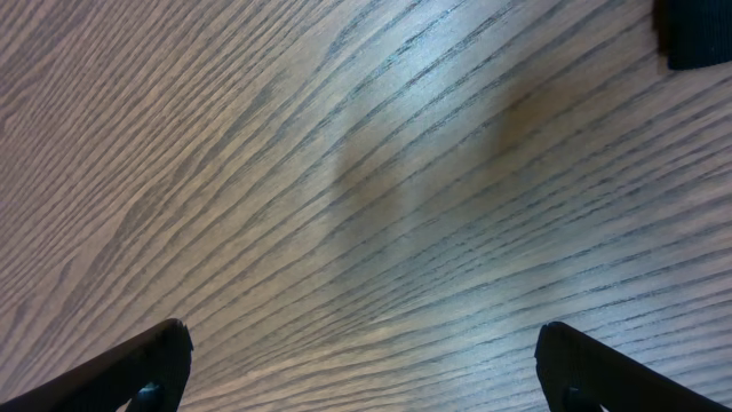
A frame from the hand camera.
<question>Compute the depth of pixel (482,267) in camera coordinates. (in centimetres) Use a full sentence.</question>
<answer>Pixel (482,267) is at a depth of 16.0 centimetres.</answer>
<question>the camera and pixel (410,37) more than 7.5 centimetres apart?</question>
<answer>Yes</answer>
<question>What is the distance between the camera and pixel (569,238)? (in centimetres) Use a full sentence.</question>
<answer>In this image, the depth of pixel (569,238) is roughly 14.6 centimetres.</answer>
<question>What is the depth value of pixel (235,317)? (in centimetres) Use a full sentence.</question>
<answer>The camera is separated from pixel (235,317) by 21.3 centimetres.</answer>
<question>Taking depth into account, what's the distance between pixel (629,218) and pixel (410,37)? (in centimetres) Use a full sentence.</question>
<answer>The direct distance between pixel (629,218) and pixel (410,37) works out to 10.6 centimetres.</answer>
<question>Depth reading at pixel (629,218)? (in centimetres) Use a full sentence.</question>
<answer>Seen from the camera, pixel (629,218) lies at a depth of 13.7 centimetres.</answer>
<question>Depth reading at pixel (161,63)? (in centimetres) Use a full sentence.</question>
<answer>Pixel (161,63) has a depth from the camera of 17.2 centimetres.</answer>
